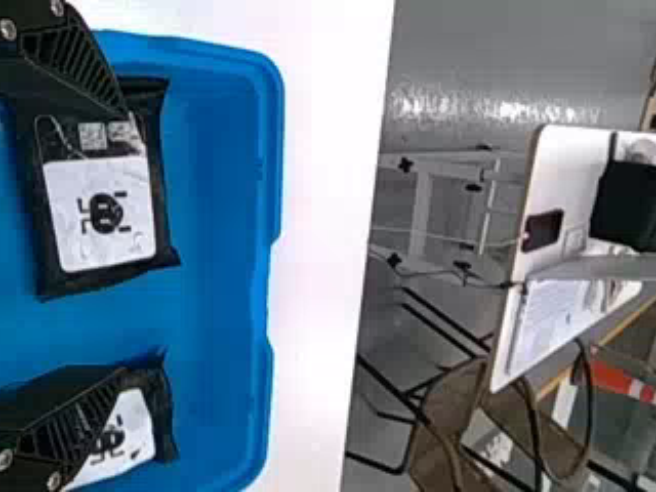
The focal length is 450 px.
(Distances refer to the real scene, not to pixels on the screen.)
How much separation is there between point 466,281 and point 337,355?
719 mm

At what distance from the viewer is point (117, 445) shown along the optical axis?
29.2 cm

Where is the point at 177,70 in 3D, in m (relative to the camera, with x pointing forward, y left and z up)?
(0.241, 0.085, 0.099)

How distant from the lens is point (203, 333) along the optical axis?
353mm

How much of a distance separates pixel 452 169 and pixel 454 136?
938 mm

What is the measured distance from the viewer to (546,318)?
113.4 centimetres

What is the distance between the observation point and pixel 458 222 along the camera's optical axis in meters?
2.172

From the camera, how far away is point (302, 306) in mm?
452

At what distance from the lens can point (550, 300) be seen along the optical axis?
112.3 centimetres

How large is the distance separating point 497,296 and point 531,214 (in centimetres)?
192.7

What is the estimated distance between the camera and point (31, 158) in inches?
8.88

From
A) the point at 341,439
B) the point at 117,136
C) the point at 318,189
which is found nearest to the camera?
the point at 117,136

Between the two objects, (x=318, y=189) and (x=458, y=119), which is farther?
(x=458, y=119)

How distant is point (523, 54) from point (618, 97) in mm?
1493

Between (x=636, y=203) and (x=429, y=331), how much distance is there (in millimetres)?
1280

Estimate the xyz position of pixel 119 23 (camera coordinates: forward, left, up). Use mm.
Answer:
(266, 131, 140)

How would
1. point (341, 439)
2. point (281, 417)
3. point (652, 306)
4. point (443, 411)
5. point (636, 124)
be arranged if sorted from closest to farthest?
point (281, 417), point (341, 439), point (443, 411), point (636, 124), point (652, 306)

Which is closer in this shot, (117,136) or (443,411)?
(117,136)

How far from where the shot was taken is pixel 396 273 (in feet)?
6.322

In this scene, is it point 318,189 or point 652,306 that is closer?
point 318,189

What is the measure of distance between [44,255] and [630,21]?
3789mm

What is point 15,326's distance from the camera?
0.856ft

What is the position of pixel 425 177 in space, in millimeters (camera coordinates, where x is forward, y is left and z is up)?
(1197, -253, 182)
